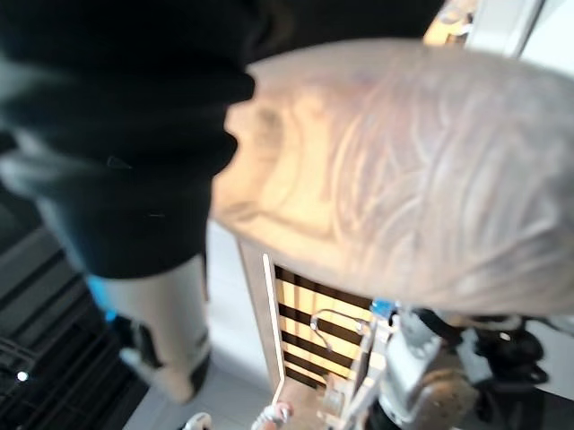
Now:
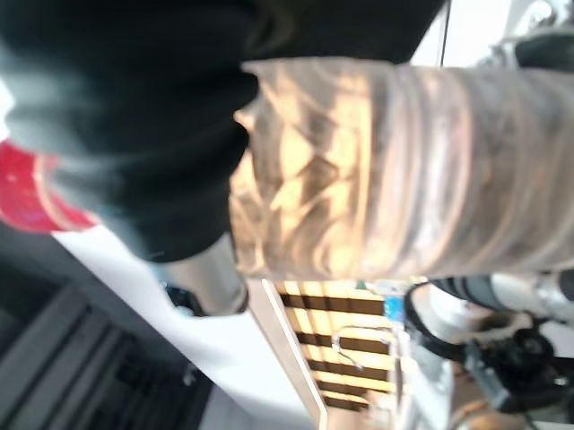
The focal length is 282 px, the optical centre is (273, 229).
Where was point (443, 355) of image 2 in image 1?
[436, 331]
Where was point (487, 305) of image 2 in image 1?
hidden
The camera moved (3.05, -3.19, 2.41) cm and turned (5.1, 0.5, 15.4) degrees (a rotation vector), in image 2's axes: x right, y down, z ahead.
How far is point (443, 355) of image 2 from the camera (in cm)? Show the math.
Same point in image 1: (436, 331)
Lens distortion: small
Without the rotation = (436, 331) rotated by (-5.1, -0.5, -15.4) degrees = (463, 311)
Disparity in y = 311 - 355 = -44 px
Pixels from centre = 311 - 229 = 82 px
Depth = (focal length * move down - pixels from centre * move ahead) / disparity = (282 * (-3.19) - 82 * 2.41) / (-44) = (-899.58 - 197.62) / (-44) = -1097.2 / (-44) = 24.9 cm
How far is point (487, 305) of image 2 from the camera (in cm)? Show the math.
Same point in image 1: hidden, so can't triangulate
Depth by eye ~ 21.0 cm
